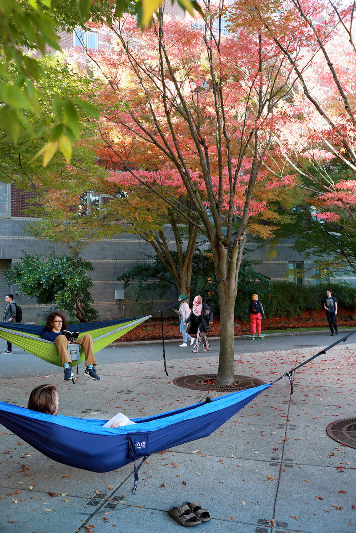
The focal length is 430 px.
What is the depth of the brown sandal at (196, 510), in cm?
320.7
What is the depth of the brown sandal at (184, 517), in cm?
317.2
